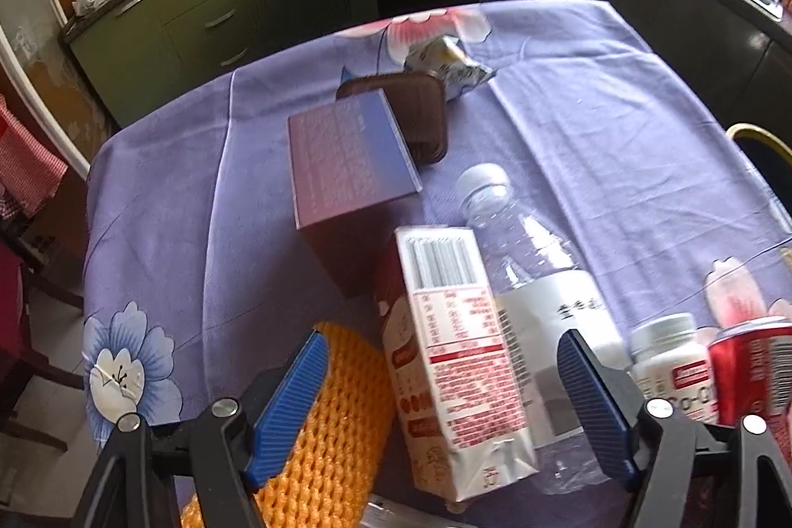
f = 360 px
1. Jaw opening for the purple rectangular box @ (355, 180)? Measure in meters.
0.054 meters
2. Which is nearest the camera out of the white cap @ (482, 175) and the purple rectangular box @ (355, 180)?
The purple rectangular box
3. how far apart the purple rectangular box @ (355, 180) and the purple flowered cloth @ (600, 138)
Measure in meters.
0.214 meters
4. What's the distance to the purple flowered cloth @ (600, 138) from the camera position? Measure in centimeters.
26.8 centimeters
